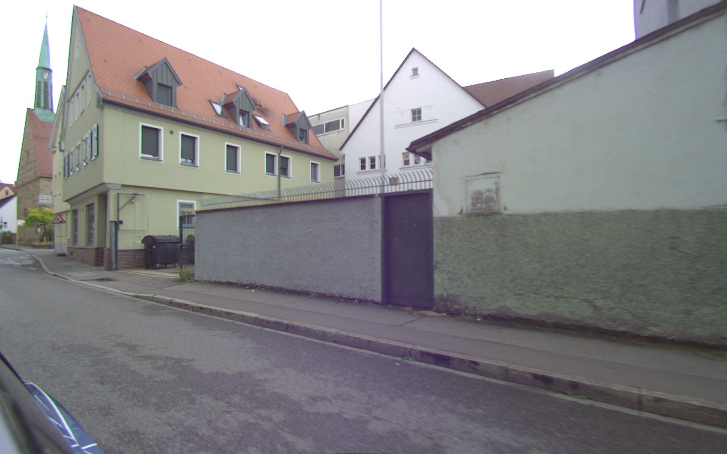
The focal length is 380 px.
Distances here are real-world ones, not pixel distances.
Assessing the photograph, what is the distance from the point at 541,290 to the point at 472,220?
4.79ft

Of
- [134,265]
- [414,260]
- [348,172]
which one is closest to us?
[414,260]

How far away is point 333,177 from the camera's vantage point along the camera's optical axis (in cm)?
2754

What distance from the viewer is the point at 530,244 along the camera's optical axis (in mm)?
5612

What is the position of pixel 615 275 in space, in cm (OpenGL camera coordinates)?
(337, -64, -493)

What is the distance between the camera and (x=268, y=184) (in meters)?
22.6

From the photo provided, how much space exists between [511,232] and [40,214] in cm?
5620

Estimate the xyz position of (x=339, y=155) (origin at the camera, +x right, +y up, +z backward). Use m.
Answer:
(-1.51, 5.66, -31.29)

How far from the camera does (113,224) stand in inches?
625

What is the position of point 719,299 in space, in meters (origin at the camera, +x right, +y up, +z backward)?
(4.13, -0.82, -4.31)

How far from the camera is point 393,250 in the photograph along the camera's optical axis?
23.8 feet

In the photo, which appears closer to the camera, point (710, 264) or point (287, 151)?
point (710, 264)

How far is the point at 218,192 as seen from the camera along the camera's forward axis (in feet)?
65.2

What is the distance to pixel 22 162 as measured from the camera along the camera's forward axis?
2249 inches

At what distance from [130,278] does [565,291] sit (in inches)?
554

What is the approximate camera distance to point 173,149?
1794 centimetres

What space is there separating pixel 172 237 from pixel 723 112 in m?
18.1

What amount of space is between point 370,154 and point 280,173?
27.7 ft

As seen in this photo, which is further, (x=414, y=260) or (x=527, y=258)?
(x=414, y=260)

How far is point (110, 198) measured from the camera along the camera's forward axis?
632 inches

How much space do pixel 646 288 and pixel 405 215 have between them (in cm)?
372

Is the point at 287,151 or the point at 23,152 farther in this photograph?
the point at 23,152

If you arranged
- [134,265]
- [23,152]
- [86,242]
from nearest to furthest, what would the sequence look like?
[134,265] → [86,242] → [23,152]
